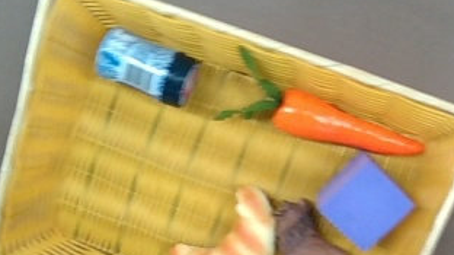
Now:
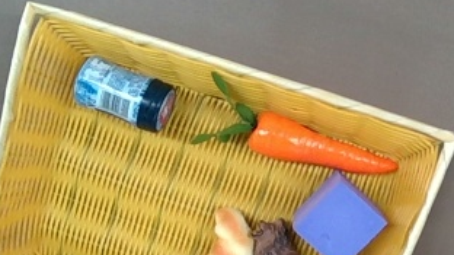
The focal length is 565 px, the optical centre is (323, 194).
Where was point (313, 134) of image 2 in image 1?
[340, 113]
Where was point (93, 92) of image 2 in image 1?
[116, 64]
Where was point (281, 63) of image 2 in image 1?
[308, 39]
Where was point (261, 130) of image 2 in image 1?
[286, 107]
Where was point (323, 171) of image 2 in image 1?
[348, 151]
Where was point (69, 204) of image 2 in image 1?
[87, 179]
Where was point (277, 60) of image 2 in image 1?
[303, 36]
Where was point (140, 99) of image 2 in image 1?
[164, 73]
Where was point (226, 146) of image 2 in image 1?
[249, 123]
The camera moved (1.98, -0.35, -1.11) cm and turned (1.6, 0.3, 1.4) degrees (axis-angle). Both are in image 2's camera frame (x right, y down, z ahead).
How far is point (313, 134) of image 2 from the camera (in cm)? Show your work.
Match in image 1: (340, 113)
Lens distortion: small
With the camera's turn undone = (340, 113) rotated by (-1.6, -0.3, -1.4) degrees = (335, 129)
Disparity in x = 335 - 313 = 22 px
Pixels from centre = 335 - 323 = 12 px
Depth = (focal length * move right - pixels from centre * move ahead) / disparity = (565 * 1.98 - 12 * (-1.11)) / 22 = (1118.7 - (-13.32)) / 22 = 1132.02 / 22 = 51.5 cm
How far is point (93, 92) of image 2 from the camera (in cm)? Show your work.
Match in image 1: (116, 64)
Lens distortion: small
With the camera's turn undone = (116, 64) rotated by (-1.6, -0.3, -1.4) degrees = (111, 85)
Disparity in x = 111 - 93 = 18 px
Pixels from centre = 111 - 323 = -212 px
Depth = (focal length * move right - pixels from centre * move ahead) / disparity = (565 * 1.98 - (-212) * (-1.11)) / 18 = (1118.7 - 235.32) / 18 = 883.38 / 18 = 49.1 cm
